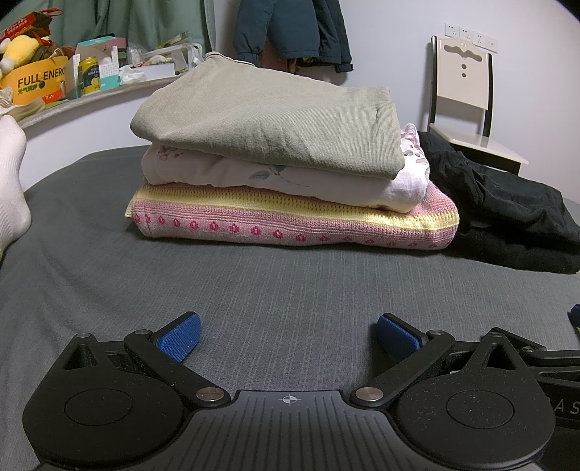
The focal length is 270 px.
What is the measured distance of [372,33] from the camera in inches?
39.72

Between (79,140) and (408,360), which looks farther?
(79,140)

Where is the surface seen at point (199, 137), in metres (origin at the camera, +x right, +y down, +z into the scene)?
(-0.056, -0.070, 0.152)

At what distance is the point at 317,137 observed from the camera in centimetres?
15.2

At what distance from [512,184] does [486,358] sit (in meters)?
0.230

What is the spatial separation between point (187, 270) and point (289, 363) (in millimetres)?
100

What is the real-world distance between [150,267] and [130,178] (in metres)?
0.225

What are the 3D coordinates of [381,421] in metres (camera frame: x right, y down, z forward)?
(0.021, 0.039, 0.051)

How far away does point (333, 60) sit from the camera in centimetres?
102.9

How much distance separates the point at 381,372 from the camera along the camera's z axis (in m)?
0.120

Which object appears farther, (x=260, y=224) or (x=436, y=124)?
(x=436, y=124)

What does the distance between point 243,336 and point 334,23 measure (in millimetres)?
1363

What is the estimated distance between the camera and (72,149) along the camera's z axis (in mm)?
464

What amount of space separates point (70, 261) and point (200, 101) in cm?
18.0

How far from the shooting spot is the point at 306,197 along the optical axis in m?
0.185

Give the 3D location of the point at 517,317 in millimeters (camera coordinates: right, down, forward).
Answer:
(159, 47, 136)

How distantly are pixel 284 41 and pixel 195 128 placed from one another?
980 millimetres

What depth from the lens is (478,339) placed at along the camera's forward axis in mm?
129

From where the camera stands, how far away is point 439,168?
0.195 m

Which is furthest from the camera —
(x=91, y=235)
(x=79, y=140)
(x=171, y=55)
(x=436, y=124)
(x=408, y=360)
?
(x=436, y=124)

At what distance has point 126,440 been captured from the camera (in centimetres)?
3.8

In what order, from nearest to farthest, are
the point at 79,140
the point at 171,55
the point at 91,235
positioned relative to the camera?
1. the point at 91,235
2. the point at 79,140
3. the point at 171,55
